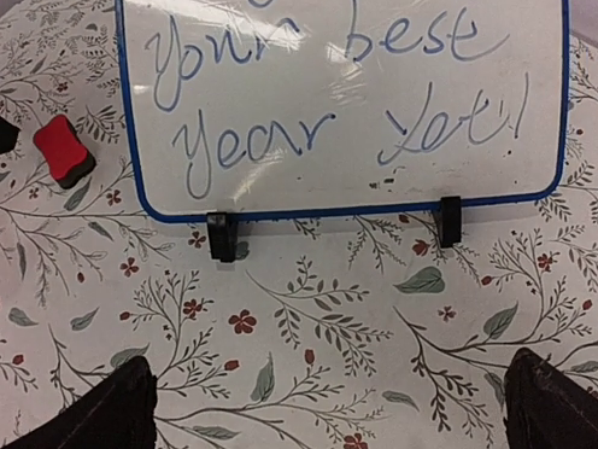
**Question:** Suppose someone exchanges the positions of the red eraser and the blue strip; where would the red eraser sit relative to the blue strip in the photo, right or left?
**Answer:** right

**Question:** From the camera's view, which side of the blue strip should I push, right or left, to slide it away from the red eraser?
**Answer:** left

